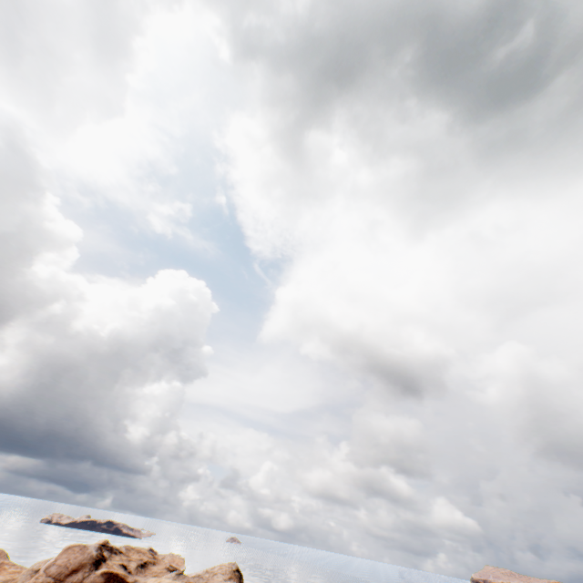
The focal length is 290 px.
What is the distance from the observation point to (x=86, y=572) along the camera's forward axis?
33875 mm

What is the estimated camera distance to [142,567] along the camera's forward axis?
46.6 meters

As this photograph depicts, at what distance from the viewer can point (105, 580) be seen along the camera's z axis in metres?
33.2

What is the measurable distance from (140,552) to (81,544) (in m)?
19.9

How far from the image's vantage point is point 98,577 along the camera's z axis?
33469 millimetres

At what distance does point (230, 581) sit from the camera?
1388 inches

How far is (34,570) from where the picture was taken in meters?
35.0

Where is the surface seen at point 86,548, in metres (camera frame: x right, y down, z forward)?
(-25.50, 31.95, 36.19)

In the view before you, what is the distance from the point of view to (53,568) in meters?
34.3

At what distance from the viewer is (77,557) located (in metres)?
35.2

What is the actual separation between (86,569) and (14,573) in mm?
13436

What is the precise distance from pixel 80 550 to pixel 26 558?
64.2m

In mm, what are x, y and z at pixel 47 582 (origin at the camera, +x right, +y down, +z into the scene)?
(-27560, 32917, 32969)

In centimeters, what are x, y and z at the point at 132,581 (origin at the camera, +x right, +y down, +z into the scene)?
(-1837, 3353, 3369)

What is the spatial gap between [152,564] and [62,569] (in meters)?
20.4

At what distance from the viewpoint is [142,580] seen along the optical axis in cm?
3491
